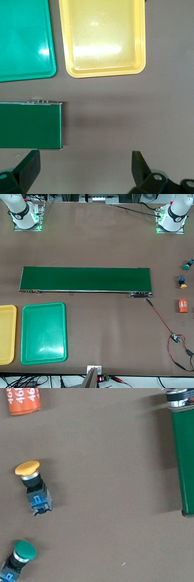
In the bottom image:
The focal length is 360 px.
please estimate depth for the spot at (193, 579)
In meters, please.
The camera is 0.651 m from the spot at (193, 579).
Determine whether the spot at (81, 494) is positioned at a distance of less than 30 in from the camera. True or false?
True
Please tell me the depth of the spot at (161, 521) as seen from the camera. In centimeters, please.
Roughly 61.1 cm.
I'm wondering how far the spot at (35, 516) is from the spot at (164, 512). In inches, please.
I'd say 8.2 in.
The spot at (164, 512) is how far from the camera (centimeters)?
60.6 cm, roughly.
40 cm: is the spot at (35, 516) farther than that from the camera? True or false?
True
